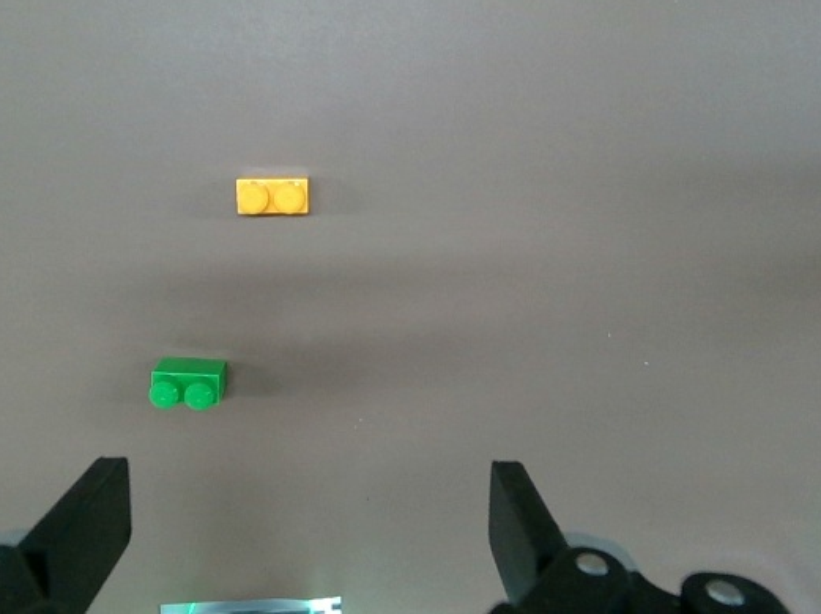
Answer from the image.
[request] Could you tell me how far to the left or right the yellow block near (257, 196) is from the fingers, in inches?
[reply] Left: 2.8 in
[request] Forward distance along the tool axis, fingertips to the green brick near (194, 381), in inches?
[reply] ~15.6 in
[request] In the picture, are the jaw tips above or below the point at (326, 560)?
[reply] Above
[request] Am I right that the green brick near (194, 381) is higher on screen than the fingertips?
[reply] Yes
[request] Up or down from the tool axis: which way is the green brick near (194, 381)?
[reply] Down
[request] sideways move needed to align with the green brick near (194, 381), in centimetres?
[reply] Left: 13.6 cm
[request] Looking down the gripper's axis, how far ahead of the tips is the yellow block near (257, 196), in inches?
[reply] ~14.7 in
